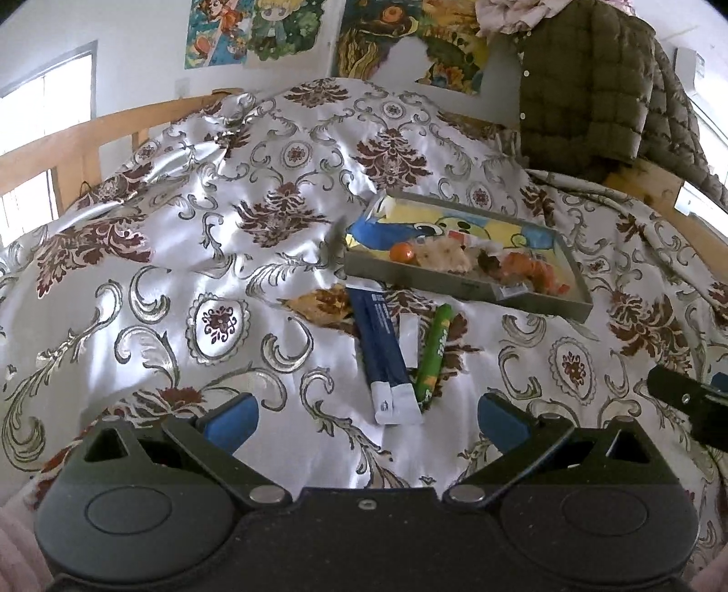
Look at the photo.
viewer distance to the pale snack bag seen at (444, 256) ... 46.7 cm.
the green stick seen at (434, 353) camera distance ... 32.8 cm.
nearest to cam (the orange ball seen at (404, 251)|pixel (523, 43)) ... The orange ball seen at (404, 251).
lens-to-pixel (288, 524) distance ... 5.1 cm.
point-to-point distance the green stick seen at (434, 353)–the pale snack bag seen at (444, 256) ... 18.8 cm.
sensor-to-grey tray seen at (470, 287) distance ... 41.5 cm.
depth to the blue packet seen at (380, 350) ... 31.8 cm.
